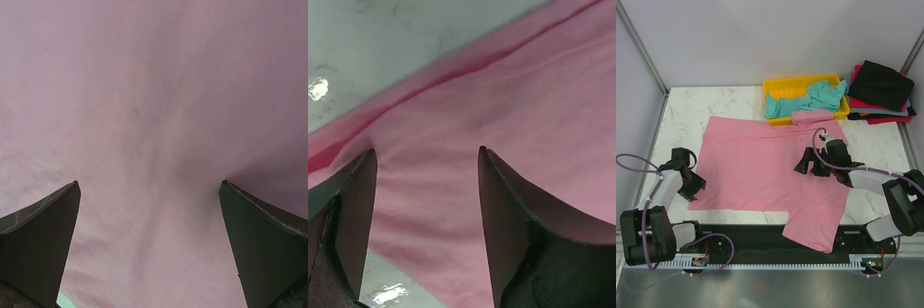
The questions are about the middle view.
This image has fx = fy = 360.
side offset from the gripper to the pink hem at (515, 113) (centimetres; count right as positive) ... +4.0
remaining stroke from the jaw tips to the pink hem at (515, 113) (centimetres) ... 1.9
